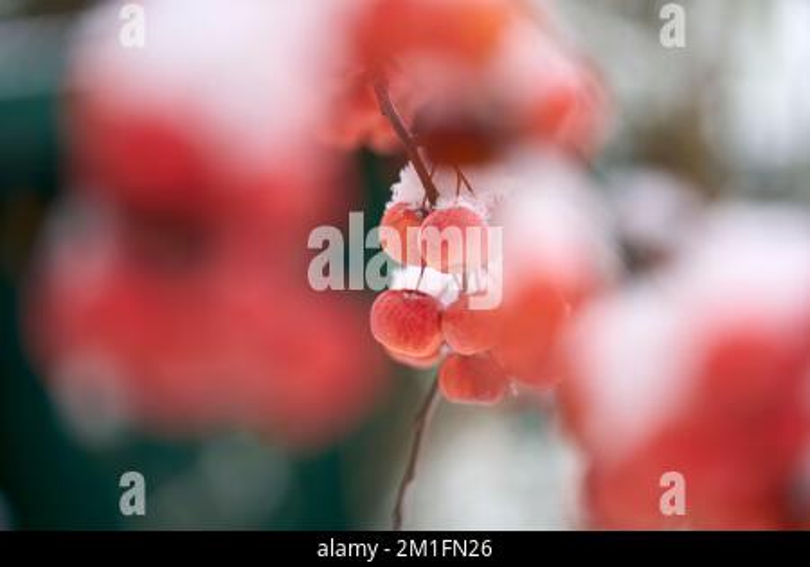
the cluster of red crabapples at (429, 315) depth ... 0.402 m
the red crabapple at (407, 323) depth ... 0.403 m
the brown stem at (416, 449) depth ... 0.475 m
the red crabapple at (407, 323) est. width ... 0.019 m
